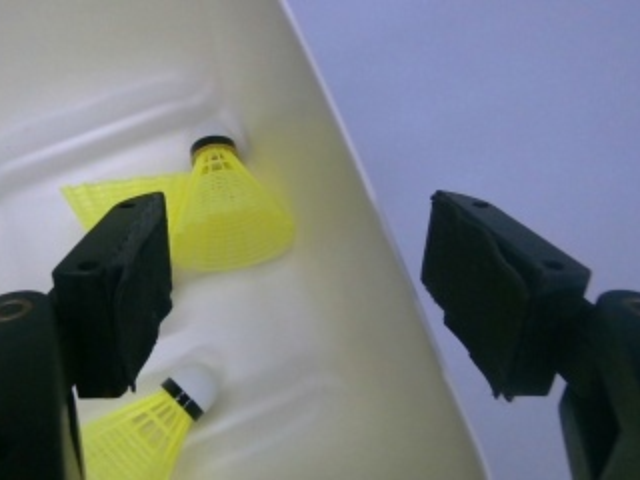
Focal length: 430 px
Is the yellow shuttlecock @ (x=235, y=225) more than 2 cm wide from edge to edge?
Yes
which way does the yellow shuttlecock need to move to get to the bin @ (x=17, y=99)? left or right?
Left
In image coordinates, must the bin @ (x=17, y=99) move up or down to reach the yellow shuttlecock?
Down
